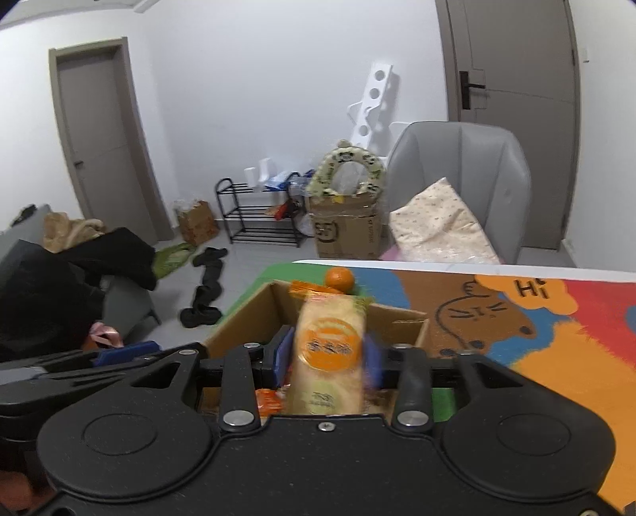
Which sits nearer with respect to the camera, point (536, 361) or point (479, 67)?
point (536, 361)

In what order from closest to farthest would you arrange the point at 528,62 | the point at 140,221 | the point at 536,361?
the point at 536,361, the point at 528,62, the point at 140,221

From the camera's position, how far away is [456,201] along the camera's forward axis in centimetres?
83.9

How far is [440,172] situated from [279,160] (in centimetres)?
136.8

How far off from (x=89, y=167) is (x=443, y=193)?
2457 mm

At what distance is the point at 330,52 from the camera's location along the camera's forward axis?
4.815 ft

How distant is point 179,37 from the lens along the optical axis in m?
1.618

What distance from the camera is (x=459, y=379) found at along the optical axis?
7.8 cm

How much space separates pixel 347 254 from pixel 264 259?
578mm

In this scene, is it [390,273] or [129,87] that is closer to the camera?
[390,273]

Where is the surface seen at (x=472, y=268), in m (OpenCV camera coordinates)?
(0.225, 0.009, 0.424)

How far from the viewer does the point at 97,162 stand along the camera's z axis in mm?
1771

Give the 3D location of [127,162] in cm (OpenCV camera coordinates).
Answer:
(-174.2, -87.0, 206.3)

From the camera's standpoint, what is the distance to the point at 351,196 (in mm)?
1599

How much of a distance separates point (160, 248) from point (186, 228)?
1.427 ft

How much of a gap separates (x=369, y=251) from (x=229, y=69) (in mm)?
1597

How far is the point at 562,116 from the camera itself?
3.831 ft

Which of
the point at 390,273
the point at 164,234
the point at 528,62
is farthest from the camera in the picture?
the point at 164,234

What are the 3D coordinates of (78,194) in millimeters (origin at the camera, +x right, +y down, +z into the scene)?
(-1846, -504, 1589)

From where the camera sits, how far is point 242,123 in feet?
6.250

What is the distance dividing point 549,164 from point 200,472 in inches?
78.89

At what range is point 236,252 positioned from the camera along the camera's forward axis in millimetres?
2145

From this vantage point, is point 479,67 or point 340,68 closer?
point 479,67
